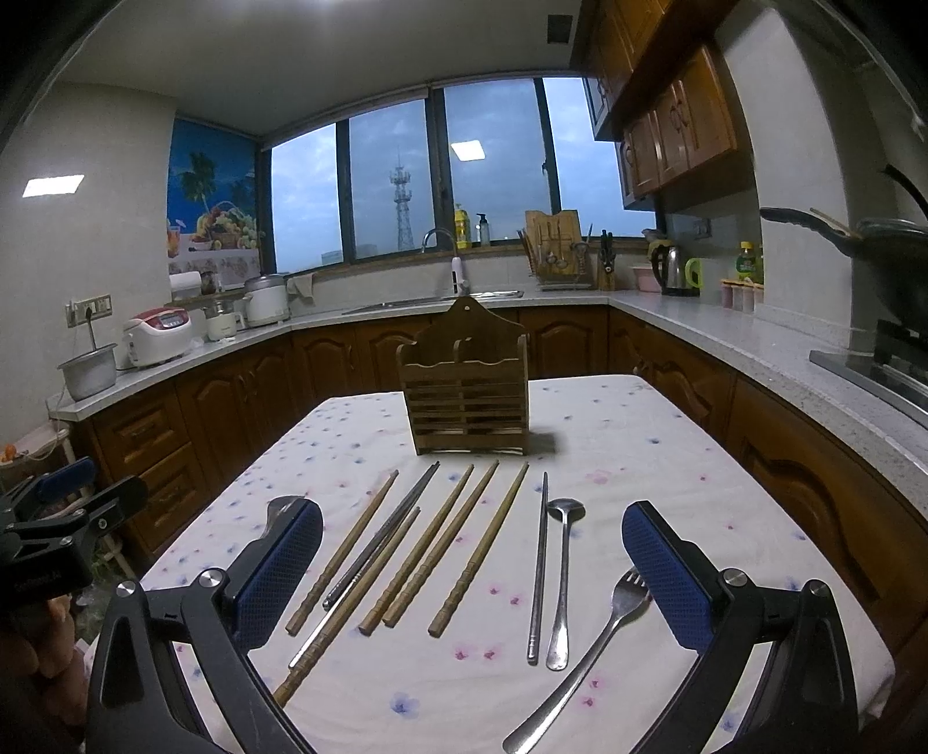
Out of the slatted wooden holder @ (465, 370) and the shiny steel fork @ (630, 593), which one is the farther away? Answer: The slatted wooden holder.
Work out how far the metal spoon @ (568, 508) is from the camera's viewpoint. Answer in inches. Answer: 12 in.
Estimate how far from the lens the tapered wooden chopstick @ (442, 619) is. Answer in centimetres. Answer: 22 cm.
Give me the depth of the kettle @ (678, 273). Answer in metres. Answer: 1.29 m.
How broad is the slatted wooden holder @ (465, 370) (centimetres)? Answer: 15 cm.
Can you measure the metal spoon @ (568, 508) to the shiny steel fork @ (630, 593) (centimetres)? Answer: 11 cm.
